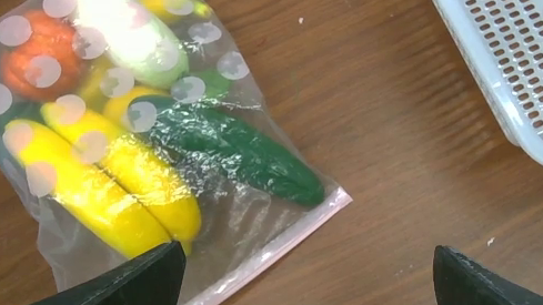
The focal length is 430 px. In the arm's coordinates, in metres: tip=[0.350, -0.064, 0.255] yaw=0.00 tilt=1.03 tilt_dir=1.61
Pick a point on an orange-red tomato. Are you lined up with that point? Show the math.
Orange-red tomato: at (50, 39)
Going straight down, the gripper lands at: (336, 259)
Gap right in the image: about -0.215 m
Gap up in the image: about 0.165 m
Image right, in the arm's axes = (cos(yaw), sin(yaw)) = (cos(0.00), sin(0.00)) = (1.000, 0.000)
Image up, in the arm's axes = (-sin(yaw), cos(yaw)) = (0.000, 1.000)
Move = gap right * image right + gap up * image up = -0.215 * (1.000, 0.000) + 0.165 * (0.000, 1.000) = (-0.215, 0.165) m
New position = tip + move = (0.350, -0.064) + (-0.215, 0.165) = (0.135, 0.101) m
Length of the move = sqrt((-0.215)^2 + 0.165^2) = 0.271 m
Lined up (within 0.02 m)? 0.271 >= 0.02, so no
